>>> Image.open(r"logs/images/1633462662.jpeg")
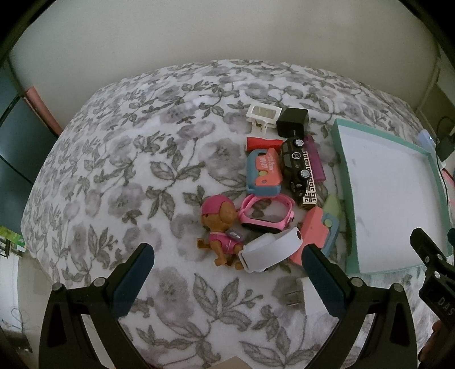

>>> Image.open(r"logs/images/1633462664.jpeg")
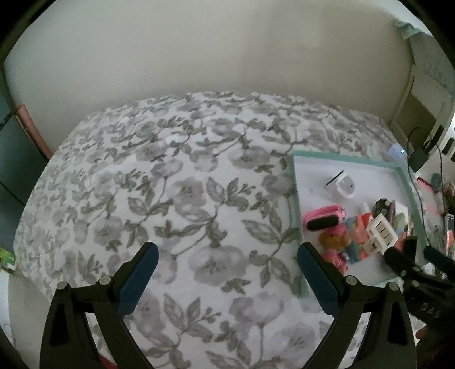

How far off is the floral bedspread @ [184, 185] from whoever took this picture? Roughly 29.7 centimeters from the viewpoint.
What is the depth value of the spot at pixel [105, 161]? Roughly 35.8 centimeters from the viewpoint.
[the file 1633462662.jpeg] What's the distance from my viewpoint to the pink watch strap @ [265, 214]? The camera is 20.6 centimeters from the pink watch strap @ [265, 214].
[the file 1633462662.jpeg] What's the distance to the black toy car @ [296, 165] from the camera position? It's 17.8 centimeters away.
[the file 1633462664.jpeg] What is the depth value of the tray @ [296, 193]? Looks like 25.7 centimeters.
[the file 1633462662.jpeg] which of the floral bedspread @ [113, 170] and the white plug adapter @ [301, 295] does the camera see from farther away The more distant is the floral bedspread.
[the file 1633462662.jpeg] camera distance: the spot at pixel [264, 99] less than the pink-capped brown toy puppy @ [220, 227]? No.
